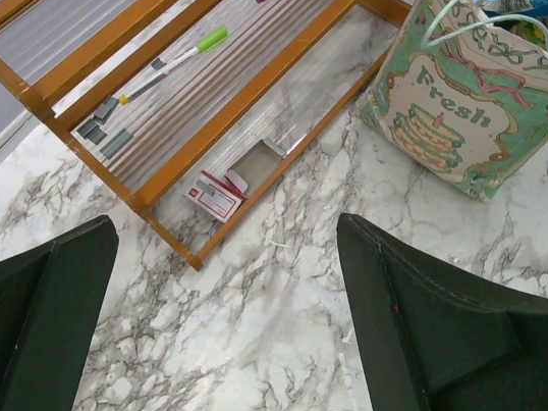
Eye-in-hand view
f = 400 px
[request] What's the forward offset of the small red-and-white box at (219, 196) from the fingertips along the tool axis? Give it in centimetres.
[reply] 22.4 cm ahead.
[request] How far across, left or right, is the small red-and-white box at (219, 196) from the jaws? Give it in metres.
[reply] It comes to 0.023 m to the left.
